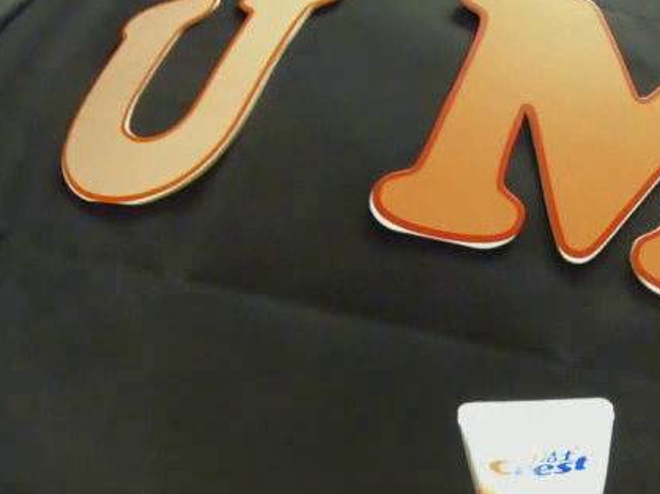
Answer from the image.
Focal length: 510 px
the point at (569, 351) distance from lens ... 36 cm
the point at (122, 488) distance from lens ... 41 cm
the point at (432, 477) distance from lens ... 36 cm
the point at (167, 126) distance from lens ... 48 cm
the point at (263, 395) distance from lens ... 40 cm
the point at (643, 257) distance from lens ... 36 cm
